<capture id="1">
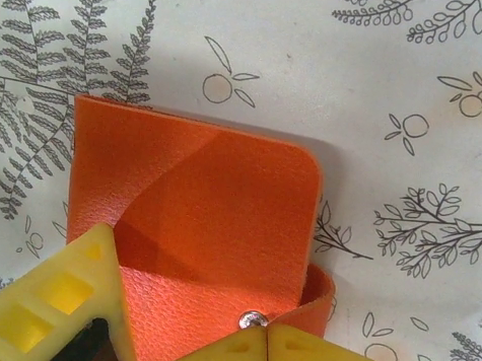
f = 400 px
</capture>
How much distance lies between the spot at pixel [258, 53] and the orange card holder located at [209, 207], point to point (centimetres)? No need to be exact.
4 cm
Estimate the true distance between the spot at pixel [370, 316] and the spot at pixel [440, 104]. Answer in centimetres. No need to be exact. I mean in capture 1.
6 cm
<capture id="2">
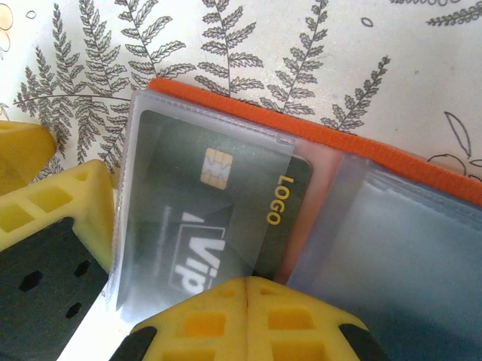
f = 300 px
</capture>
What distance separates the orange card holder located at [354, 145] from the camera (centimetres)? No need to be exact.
8 cm
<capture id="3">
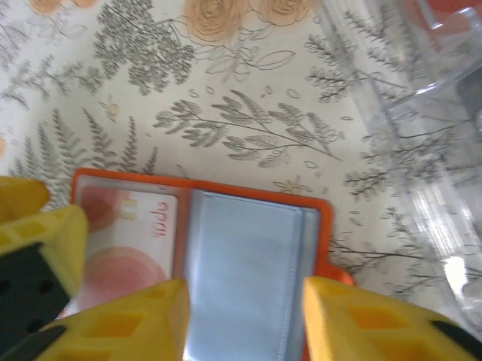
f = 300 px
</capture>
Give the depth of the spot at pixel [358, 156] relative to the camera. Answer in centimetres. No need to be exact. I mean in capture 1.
10 cm
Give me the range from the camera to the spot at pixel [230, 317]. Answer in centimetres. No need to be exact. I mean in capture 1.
11 cm
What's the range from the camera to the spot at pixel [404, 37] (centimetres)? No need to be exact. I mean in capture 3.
13 cm
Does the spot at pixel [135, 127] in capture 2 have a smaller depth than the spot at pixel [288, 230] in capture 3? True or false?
True
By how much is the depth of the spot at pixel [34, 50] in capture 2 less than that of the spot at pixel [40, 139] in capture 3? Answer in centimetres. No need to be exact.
10 cm
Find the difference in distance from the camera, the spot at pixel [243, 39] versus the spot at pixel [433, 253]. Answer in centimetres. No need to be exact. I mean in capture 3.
3 cm
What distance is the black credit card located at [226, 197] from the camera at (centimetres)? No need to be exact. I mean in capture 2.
9 cm
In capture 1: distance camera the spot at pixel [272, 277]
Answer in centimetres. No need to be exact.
10 cm
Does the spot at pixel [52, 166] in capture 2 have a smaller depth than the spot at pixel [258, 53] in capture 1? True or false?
False
